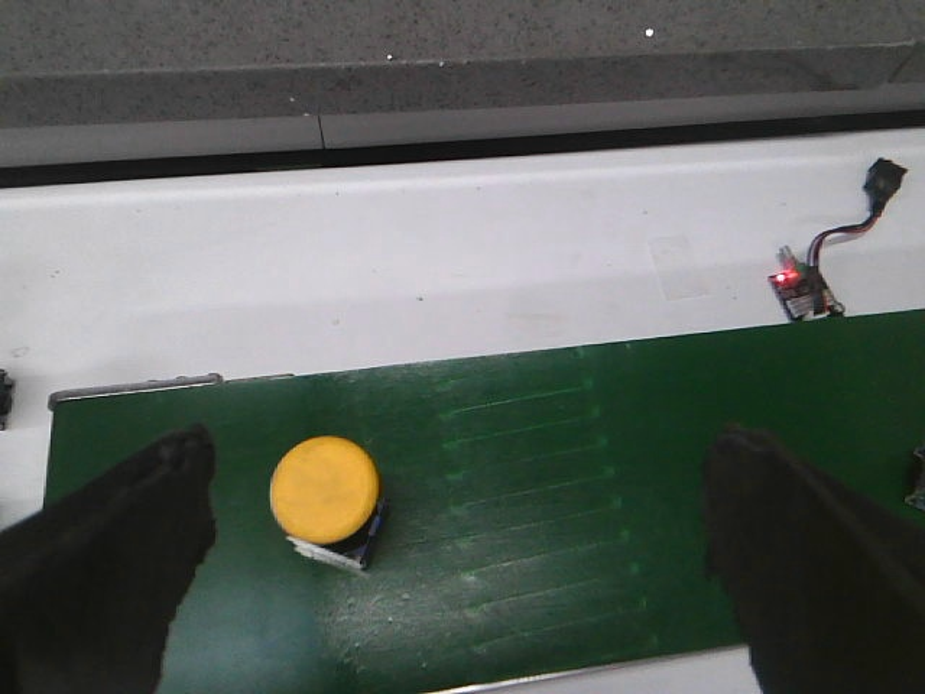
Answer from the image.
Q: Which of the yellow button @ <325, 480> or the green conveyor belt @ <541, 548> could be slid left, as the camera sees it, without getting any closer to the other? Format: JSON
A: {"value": "the yellow button"}
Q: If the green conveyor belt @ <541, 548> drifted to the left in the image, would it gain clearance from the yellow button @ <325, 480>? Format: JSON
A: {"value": "no"}
